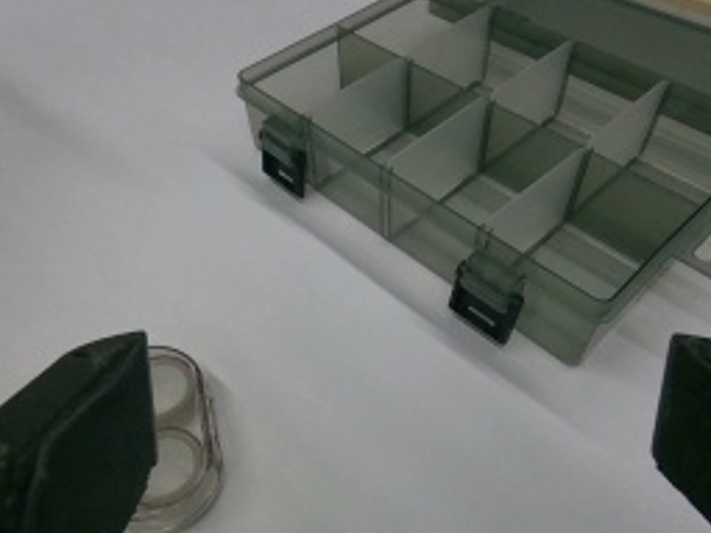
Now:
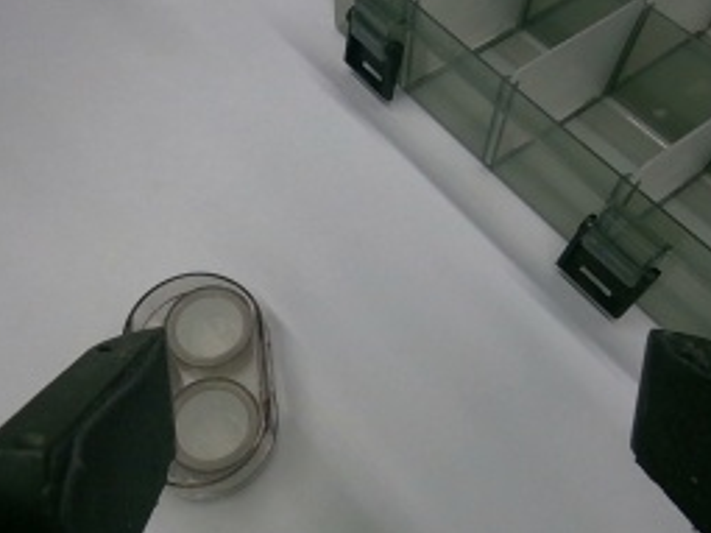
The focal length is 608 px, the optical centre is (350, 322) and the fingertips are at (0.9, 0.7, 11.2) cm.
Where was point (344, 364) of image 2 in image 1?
[277, 409]
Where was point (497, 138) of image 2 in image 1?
[388, 214]
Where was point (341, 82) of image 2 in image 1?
[263, 188]
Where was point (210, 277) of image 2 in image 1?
[157, 349]
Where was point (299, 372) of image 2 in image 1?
[238, 419]
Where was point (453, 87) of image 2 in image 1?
[352, 182]
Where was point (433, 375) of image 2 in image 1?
[354, 409]
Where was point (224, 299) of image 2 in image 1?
[169, 366]
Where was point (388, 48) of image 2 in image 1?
[293, 156]
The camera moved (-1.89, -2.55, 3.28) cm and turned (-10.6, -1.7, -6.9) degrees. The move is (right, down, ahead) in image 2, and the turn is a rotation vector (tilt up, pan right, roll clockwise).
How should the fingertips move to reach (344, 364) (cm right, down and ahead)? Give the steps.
Same point in image 1: (277, 409)
Lens distortion: small
Without the rotation = (277, 409) rotated by (10.6, 1.7, 6.9) degrees = (293, 288)
Shift in y = 288 − 364 = -76 px
Pixels from centre = 288 − 322 = -34 px
Depth = (focal length × move down − pixels from centre × move ahead) ÷ shift = (608 × (-2.55) − (-34) × 3.28) ÷ (-76) = (-1550.4 − (-111.52)) ÷ (-76) = -1438.88 ÷ (-76) = 18.9 cm
Right of the camera = (x − centre x) × depth ÷ focal length = (344 − 350) × 18.9 ÷ 608 = -0.2 cm
Down from the camera = (y − centre y) × depth ÷ focal length = (364 − 322) × 18.9 ÷ 608 = 1.3 cm
Offset = (right, down, depth) − fingertips = (-0.2, 1.3, 18.9) − (0.9, 0.7, 11.2) = (-1.1, 0.6, 7.7) cm
Between the fingers? no
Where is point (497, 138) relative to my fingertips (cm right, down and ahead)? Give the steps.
Same point in image 1: (388, 214)
Lens distortion: small
Without the rotation = (388, 214) rotated by (10.6, 1.7, 6.9) degrees = (429, 99)
Shift in x = 429 − 497 = -68 px
Pixels from centre = 429 − 350 = 79 px
Depth = (focal length × move right − pixels from centre × move ahead) ÷ shift = (608 × (-1.89) − 79 × 3.28) ÷ (-68) = (-1149.12 − 259.12) ÷ (-68) = -1408.24 ÷ (-68) = 20.7 cm
Right of the camera = (x − centre x) × depth ÷ focal length = (497 − 350) × 20.7 ÷ 608 = 5.0 cm
Down from the camera = (y − centre y) × depth ÷ focal length = (138 − 322) × 20.7 ÷ 608 = -6.3 cm
Offset = (right, down, depth) − fingertips = (5.0, -6.3, 20.7) − (0.9, 0.7, 11.2) = (4.1, -7.0, 9.5) cm
Between the fingers? no
